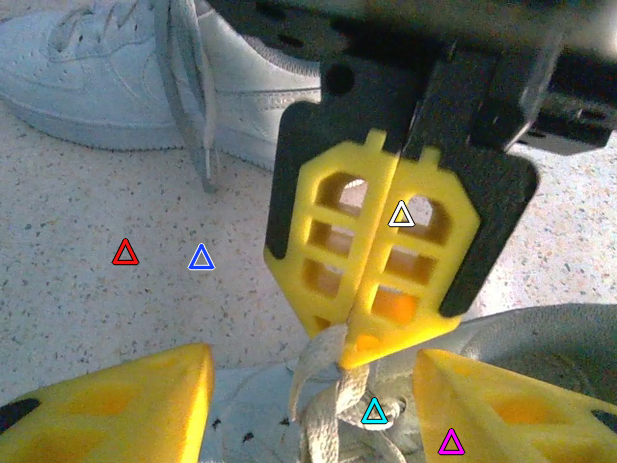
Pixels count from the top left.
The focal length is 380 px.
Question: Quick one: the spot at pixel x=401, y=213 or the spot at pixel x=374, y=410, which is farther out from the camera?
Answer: The spot at pixel x=374, y=410

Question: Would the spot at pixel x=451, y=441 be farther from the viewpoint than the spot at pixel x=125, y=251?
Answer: No

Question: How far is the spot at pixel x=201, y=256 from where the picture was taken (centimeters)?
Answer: Approximately 23.6cm

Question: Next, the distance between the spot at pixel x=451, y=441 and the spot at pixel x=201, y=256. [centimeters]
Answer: Approximately 19.2cm

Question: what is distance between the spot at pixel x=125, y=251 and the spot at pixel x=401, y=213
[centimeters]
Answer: Approximately 20.6cm

